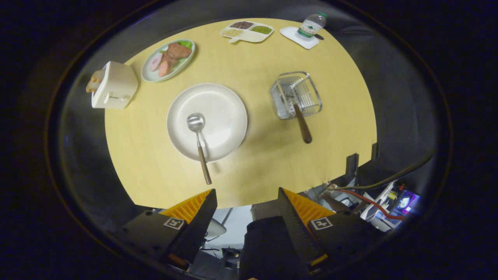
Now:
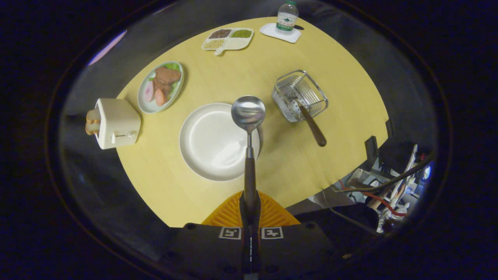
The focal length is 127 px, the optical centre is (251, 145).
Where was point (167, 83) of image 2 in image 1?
[174, 58]
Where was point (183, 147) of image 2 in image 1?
[169, 119]
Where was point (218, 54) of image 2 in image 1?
[232, 42]
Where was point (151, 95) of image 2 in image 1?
[157, 65]
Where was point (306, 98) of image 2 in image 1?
[302, 100]
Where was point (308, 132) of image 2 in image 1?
[296, 130]
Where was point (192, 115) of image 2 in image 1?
[188, 90]
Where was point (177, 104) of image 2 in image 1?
[177, 77]
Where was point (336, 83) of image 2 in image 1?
[335, 93]
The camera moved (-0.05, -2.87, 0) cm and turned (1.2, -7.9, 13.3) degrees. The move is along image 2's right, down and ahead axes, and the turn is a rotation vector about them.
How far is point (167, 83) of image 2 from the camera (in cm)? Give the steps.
Same point in image 1: (174, 58)
Lens distortion: too large to triangulate
Depth ≈ 27.5 cm
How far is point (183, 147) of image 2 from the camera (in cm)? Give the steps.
Same point in image 1: (169, 119)
Lens distortion: too large to triangulate
Depth ≈ 29.3 cm
